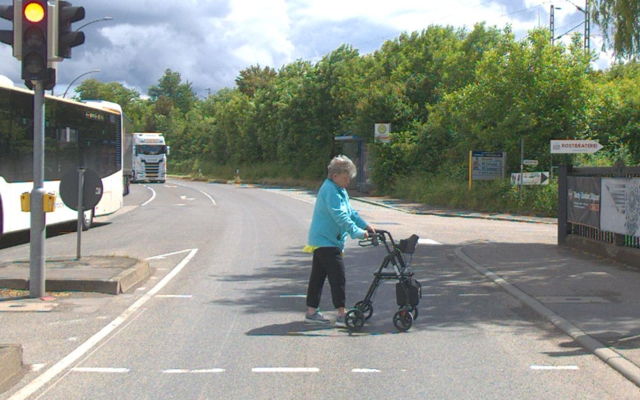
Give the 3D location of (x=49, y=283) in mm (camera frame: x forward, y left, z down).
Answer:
(10650, 3024, 889)

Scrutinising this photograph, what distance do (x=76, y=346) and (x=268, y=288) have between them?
383 centimetres

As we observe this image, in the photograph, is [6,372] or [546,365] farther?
[546,365]

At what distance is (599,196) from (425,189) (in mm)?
24885

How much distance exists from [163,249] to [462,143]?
71.3 ft

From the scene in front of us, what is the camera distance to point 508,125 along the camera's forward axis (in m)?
37.6

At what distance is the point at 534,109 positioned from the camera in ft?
118

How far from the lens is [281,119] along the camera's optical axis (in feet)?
247

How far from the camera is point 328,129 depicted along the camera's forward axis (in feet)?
202

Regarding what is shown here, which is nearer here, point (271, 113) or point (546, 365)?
point (546, 365)

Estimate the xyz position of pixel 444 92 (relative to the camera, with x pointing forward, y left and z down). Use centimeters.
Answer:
(4621, -626, -514)

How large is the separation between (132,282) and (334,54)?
53.5 m

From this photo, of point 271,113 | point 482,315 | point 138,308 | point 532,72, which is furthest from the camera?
point 271,113

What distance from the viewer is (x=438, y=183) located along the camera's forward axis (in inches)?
1536

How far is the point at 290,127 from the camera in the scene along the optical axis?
72.8m

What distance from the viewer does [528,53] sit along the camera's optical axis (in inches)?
1354

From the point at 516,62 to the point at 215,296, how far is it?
2623 centimetres

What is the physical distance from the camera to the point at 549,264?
1338cm

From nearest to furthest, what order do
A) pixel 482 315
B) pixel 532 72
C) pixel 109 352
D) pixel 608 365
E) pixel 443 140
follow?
pixel 608 365 < pixel 109 352 < pixel 482 315 < pixel 532 72 < pixel 443 140

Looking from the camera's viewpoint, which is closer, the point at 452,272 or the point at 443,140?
the point at 452,272

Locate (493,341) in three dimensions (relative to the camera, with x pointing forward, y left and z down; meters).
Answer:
(7.97, -1.50, 1.16)

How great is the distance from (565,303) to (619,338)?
190 cm

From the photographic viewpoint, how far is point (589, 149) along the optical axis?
33.0 metres
